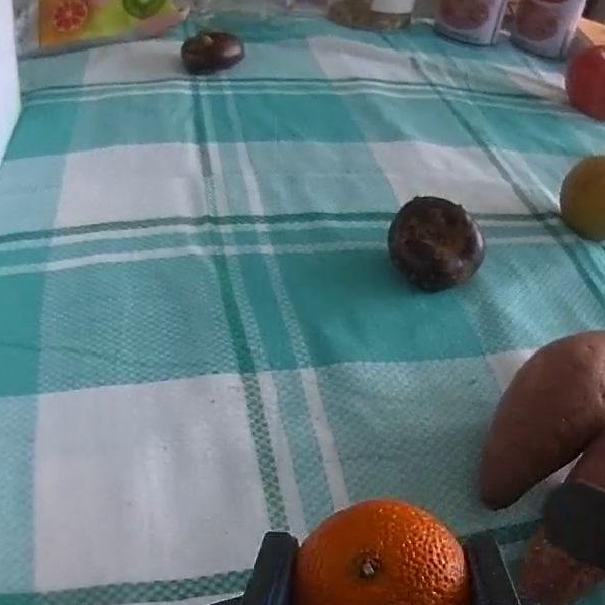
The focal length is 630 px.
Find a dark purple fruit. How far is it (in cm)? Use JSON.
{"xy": [435, 244], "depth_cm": 26.5}
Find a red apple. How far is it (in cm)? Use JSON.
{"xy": [604, 81], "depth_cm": 43.7}
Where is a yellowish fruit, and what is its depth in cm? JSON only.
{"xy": [604, 195], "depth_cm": 30.9}
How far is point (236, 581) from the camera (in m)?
0.177
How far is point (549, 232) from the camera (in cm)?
32.6
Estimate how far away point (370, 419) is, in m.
0.225
